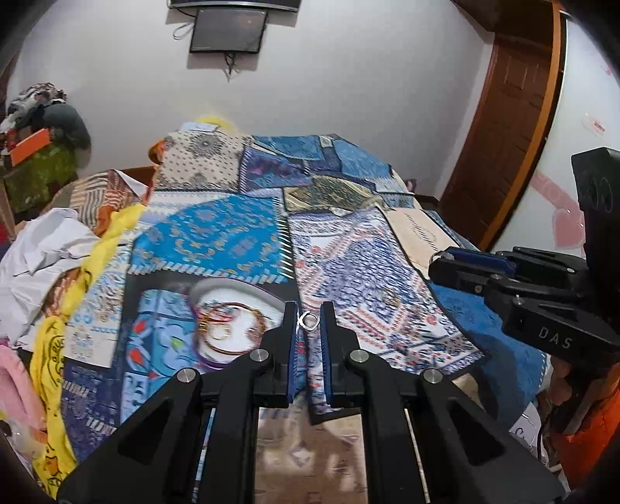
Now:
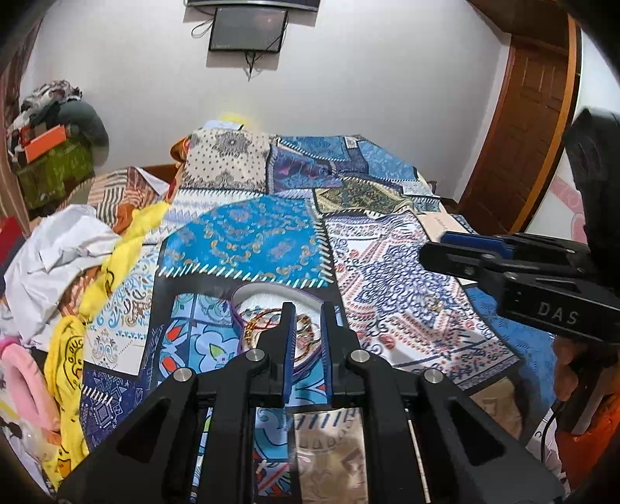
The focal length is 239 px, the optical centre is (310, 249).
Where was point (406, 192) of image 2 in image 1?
[378, 189]
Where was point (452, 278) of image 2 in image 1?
[415, 273]
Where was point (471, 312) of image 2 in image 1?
[434, 307]
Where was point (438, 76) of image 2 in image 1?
[419, 75]
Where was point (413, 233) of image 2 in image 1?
[376, 228]
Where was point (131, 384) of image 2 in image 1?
[104, 376]
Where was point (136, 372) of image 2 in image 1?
[108, 365]
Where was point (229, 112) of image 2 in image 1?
[208, 114]
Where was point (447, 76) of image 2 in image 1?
[428, 74]
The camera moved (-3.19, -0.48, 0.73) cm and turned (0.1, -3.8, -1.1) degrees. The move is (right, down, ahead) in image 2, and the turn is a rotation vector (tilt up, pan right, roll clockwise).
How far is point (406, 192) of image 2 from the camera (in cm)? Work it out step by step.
Match in image 1: (378, 189)
Lens distortion: too large to triangulate
Estimated depth ≈ 65.4 cm
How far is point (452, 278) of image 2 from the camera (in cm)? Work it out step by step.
Match in image 1: (415, 273)
Lens distortion: too large to triangulate
Estimated depth ≈ 27.3 cm
